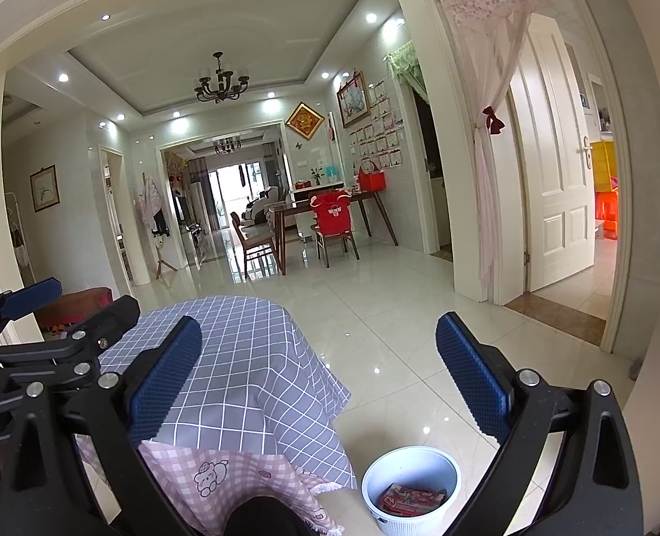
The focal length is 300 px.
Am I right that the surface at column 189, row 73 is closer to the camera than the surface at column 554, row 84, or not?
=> No.
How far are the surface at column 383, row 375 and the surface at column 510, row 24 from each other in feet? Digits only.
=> 6.0
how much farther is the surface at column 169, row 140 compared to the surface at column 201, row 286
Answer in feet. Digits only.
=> 1.9
